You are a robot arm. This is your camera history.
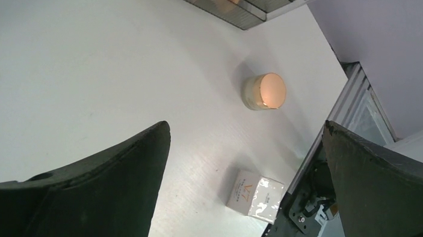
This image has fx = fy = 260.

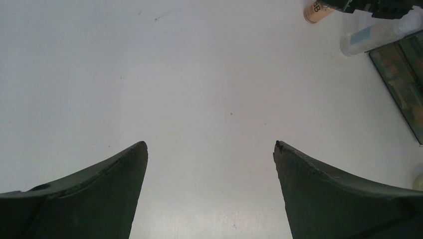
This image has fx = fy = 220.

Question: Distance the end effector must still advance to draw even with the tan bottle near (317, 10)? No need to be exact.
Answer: 314 mm in the pointing direction.

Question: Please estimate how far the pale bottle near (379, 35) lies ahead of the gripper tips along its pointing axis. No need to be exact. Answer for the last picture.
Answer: The pale bottle near (379, 35): 257 mm.

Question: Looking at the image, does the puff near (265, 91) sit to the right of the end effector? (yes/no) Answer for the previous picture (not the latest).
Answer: Yes.

